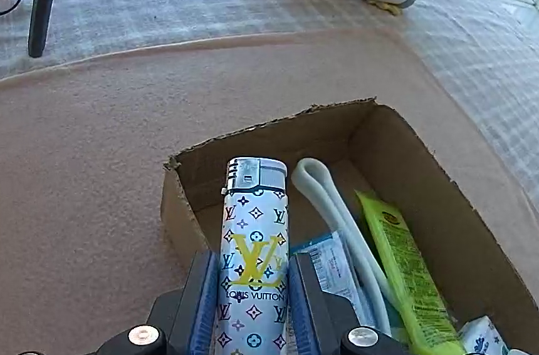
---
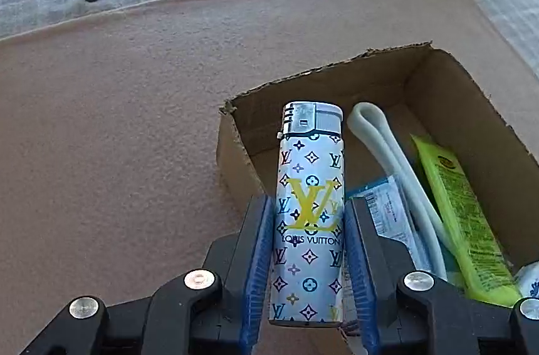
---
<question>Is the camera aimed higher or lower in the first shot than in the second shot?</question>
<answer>higher</answer>
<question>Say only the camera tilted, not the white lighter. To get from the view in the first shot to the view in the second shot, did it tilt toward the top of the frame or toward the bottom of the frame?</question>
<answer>toward the bottom of the frame</answer>
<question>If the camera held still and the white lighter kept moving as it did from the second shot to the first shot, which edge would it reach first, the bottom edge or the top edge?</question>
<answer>the bottom edge</answer>
